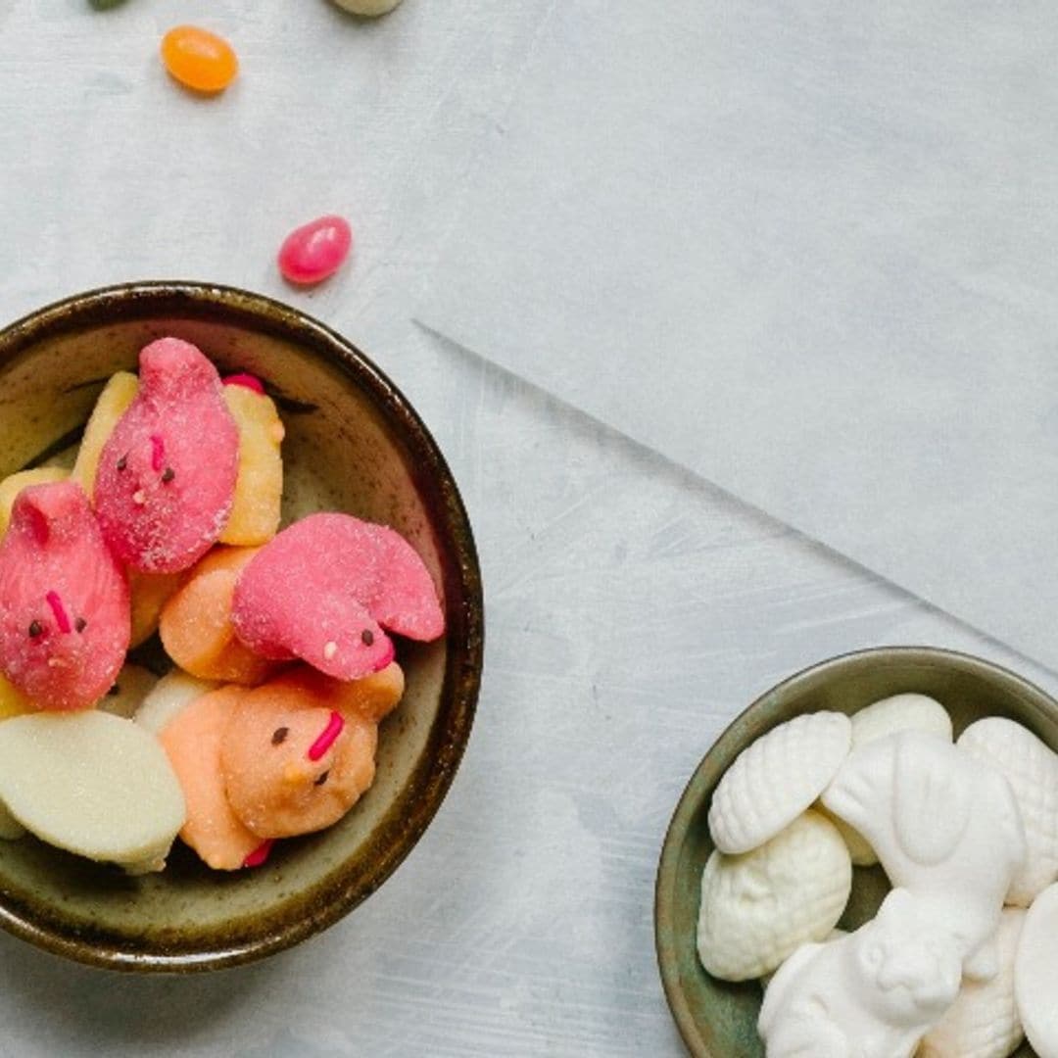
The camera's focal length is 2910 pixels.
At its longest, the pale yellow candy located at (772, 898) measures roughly 4 cm.
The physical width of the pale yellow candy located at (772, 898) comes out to 3 cm.
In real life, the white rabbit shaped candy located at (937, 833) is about 5 cm long.
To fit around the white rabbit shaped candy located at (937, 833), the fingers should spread 3 cm.
